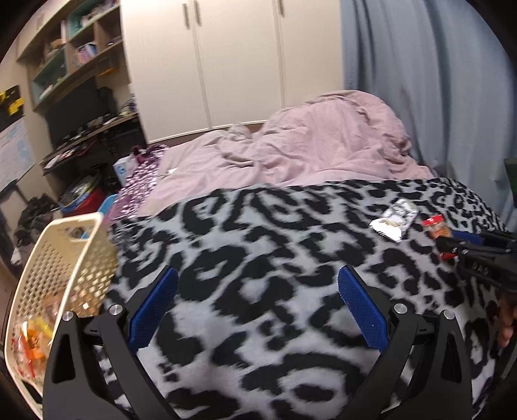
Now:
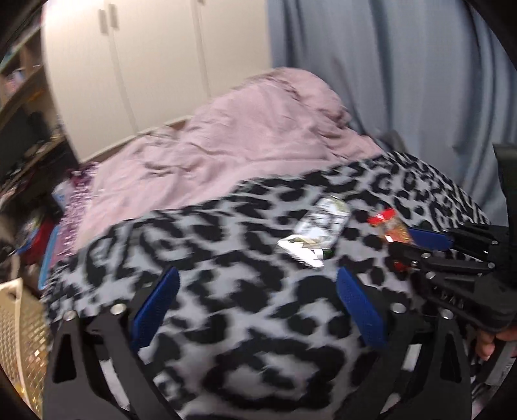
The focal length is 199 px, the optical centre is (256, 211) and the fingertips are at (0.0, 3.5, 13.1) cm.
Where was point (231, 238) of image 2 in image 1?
[334, 213]
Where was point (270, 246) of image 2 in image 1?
[366, 223]
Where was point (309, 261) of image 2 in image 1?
[392, 237]
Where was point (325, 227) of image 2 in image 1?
[403, 216]
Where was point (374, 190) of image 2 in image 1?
[432, 202]
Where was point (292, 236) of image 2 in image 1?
[381, 218]
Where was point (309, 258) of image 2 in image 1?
[392, 235]
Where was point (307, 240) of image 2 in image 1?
[391, 222]
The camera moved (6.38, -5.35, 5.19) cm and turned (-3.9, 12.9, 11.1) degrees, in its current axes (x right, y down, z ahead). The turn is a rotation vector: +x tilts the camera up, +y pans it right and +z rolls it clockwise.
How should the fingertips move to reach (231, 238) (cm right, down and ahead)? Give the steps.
Match in image 1: (334, 213)
Lens distortion: too large to triangulate
Depth ≈ 19.0 cm
Right of the camera = (x - centre x) × depth / focal length = (231 - 256) × 19.0 / 199 = -2.4 cm
Down from the camera = (y - centre y) × depth / focal length = (238 - 211) × 19.0 / 199 = 2.6 cm
Offset = (right, down, depth) - fingertips = (-2.4, 2.6, 19.0) - (0.0, 3.5, 13.1) = (-2.4, -0.9, 5.9) cm
Would the fingertips close on that exact spot? no
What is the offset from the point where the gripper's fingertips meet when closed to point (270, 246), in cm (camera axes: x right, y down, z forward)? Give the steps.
Match in image 1: (366, 223)
Lens distortion: large, but it has little effect on this depth
Without the rotation = (366, 223) rotated by (3.9, -12.9, -11.1) degrees = (312, 194)
Shift in y = 194 - 246 = -52 px
Pixels from centre = 194 - 211 = -17 px
Depth = (focal length × move down - pixels from centre × move ahead) / shift = (199 × (-5.35) - (-17) × 5.19) / (-52) = (-1064.65 - (-88.23)) / (-52) = -976.42 / (-52) = 18.8 cm
Right of the camera = (x - centre x) × depth / focal length = (270 - 256) × 18.8 / 199 = 1.3 cm
Down from the camera = (y - centre y) × depth / focal length = (246 - 211) × 18.8 / 199 = 3.3 cm
Offset = (right, down, depth) - fingertips = (1.3, 3.3, 18.8) - (0.0, 3.5, 13.1) = (1.3, -0.2, 5.7) cm
Would the fingertips close on that exact spot? no
